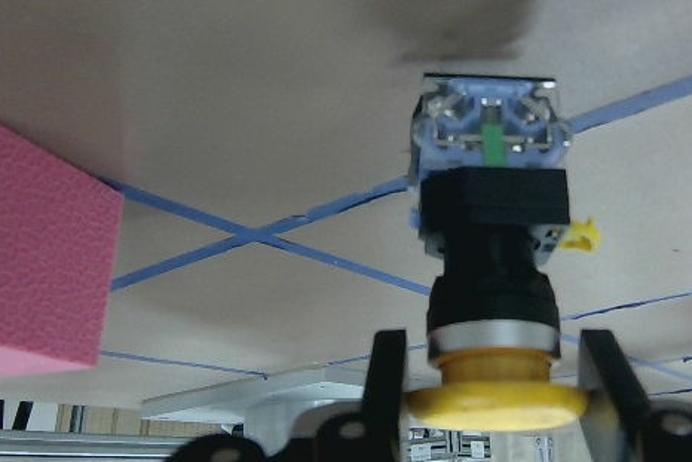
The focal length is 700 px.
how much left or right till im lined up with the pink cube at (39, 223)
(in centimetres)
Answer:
13.0 centimetres left
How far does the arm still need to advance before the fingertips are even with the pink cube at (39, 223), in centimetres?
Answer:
4.4 centimetres
